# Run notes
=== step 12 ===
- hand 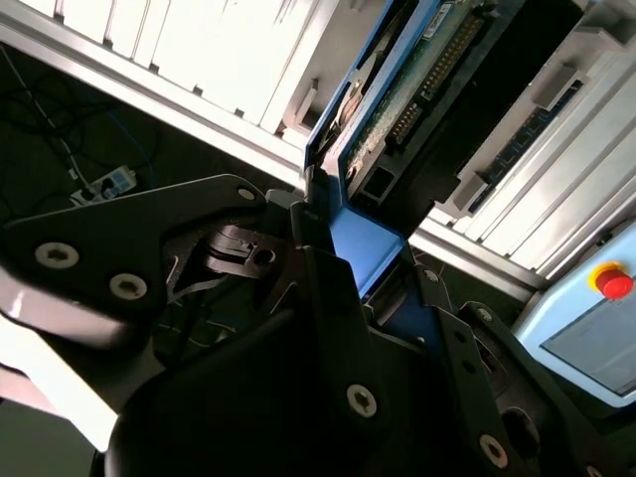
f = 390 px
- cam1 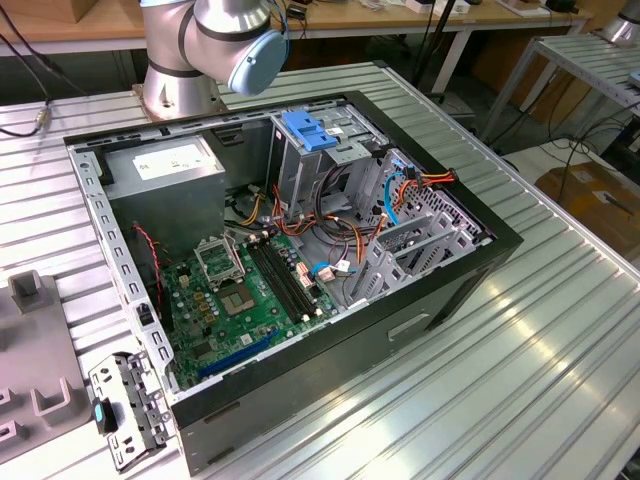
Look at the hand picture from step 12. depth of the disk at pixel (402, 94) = 0.127 metres
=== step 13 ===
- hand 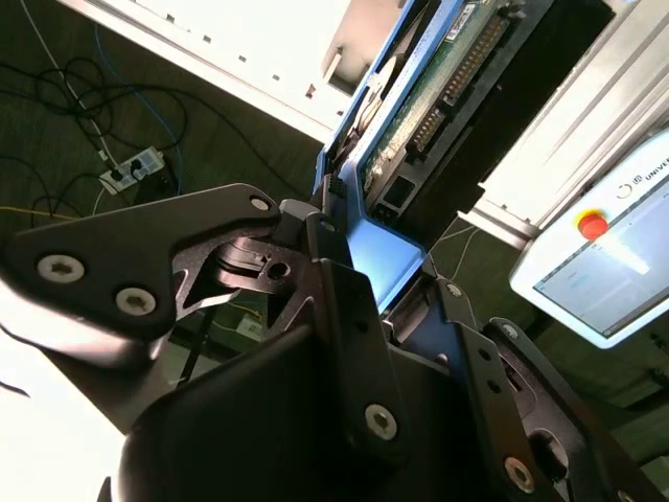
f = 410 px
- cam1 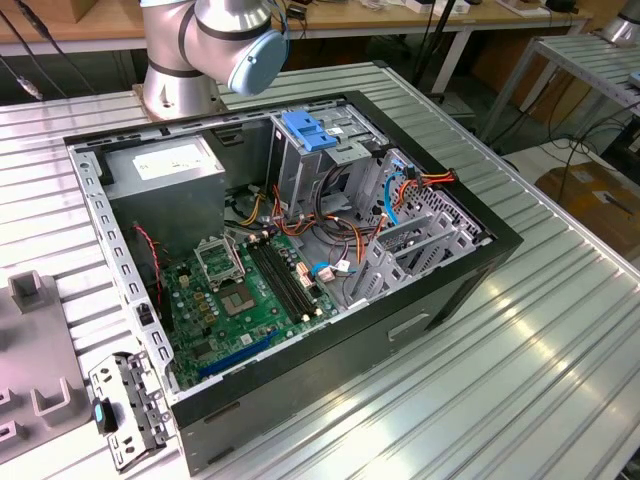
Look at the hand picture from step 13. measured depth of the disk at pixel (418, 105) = 0.132 metres
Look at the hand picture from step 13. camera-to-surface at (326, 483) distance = 0.061 metres
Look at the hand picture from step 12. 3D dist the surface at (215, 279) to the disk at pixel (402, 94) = 0.082 metres
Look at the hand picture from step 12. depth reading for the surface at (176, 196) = 0.095 metres
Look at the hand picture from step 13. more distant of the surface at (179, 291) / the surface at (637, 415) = the surface at (637, 415)
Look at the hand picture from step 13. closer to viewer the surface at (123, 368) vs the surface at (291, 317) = the surface at (123, 368)
